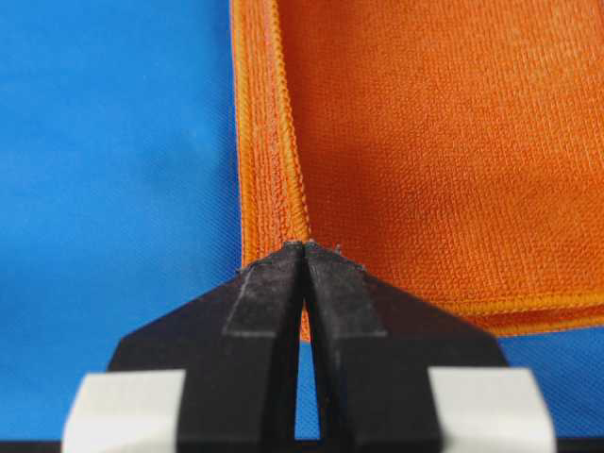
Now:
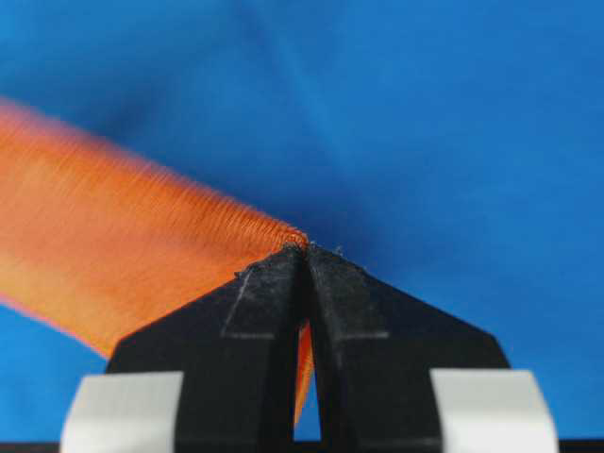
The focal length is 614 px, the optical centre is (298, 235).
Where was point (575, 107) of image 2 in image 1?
out of view
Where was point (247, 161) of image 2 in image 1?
out of view
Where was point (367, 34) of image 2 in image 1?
out of view
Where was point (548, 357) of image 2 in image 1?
out of view
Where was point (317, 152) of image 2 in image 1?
out of view
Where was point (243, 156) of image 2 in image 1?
out of view
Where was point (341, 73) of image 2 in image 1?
out of view
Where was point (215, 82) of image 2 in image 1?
out of view
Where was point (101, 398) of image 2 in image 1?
on the gripper
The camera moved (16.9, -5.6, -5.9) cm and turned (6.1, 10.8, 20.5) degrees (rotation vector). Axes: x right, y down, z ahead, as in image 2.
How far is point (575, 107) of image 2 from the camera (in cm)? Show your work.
In image 1: out of view, so can't triangulate
Estimated depth ≈ 30.5 cm
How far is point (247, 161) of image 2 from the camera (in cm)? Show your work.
In image 1: out of view, so can't triangulate
Estimated depth ≈ 30.5 cm
